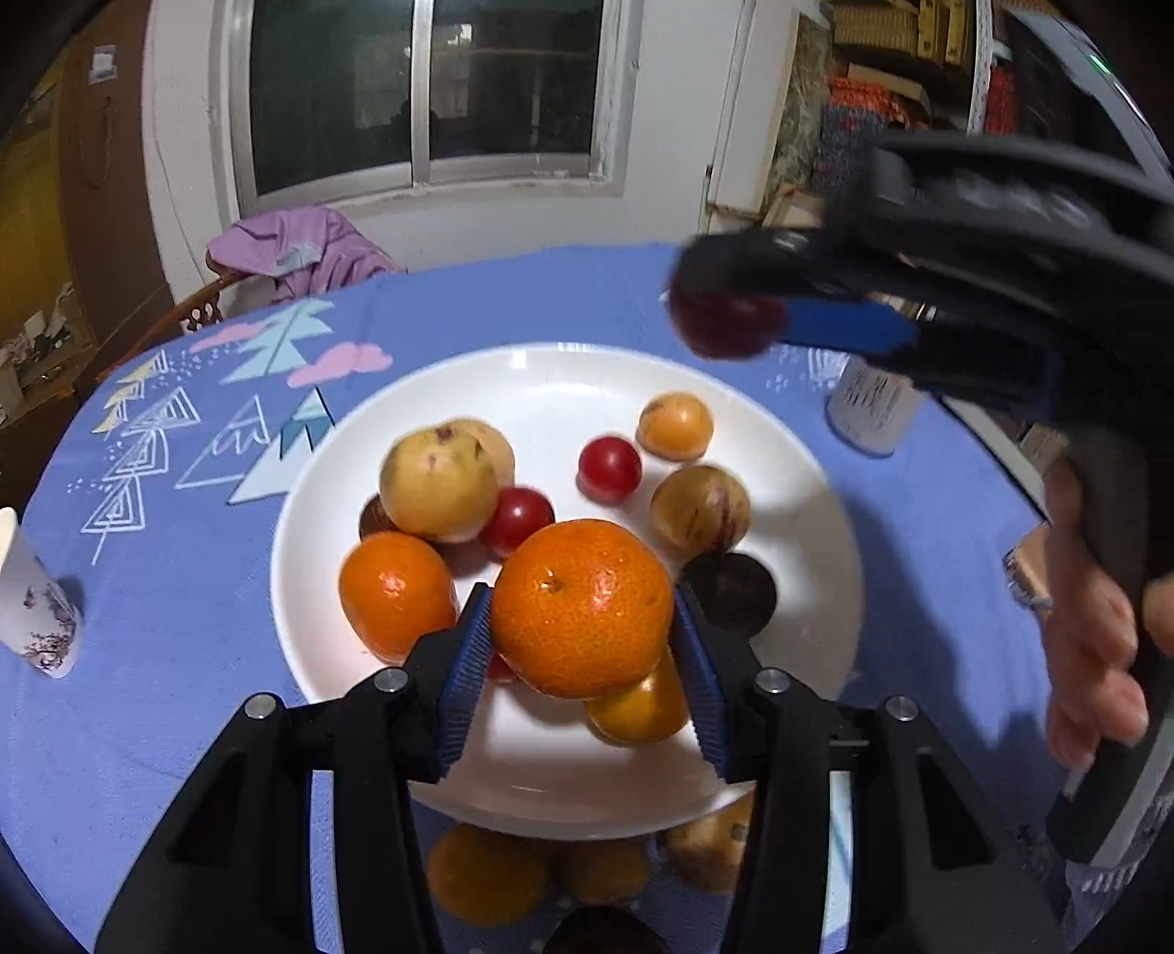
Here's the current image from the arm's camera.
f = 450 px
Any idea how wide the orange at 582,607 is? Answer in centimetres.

4.3 cm

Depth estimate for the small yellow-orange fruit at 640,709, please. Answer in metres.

0.124 m

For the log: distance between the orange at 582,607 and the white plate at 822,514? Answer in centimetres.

15.8 cm

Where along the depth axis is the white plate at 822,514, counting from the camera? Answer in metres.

0.198 m

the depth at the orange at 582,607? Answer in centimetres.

9.4 cm

